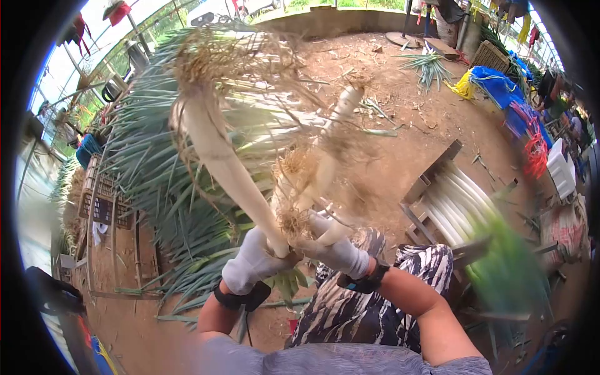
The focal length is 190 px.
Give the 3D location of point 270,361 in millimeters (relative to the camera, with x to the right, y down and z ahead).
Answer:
(-54, 239, 192)

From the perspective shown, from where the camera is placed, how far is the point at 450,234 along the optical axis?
54.8 centimetres

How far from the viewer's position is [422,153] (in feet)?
2.95

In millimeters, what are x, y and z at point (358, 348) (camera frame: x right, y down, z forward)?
(83, 260, 238)

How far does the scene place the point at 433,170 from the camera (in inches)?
24.07

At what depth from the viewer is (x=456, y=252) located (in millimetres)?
522

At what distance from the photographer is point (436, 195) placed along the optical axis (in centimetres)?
60.4

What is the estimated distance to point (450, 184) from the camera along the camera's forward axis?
58.0 centimetres

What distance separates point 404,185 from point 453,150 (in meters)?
0.34

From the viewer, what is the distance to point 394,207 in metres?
0.82

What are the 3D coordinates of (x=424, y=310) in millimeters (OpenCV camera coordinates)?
(194, 197, 238)

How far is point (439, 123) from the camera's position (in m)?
0.97

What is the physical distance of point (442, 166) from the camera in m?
0.60
